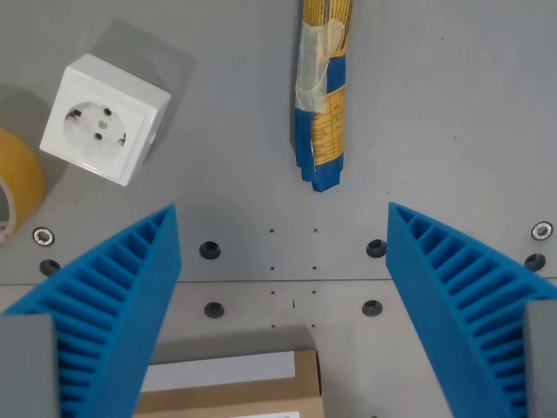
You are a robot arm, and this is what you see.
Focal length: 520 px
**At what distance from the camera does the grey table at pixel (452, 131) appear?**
40.0cm

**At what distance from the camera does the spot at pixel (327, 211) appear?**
42.9cm

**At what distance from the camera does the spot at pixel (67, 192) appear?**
41.9cm

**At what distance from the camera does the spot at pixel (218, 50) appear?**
37.3cm

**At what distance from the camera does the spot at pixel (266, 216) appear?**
43.0cm

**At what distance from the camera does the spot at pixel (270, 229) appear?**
43.5cm

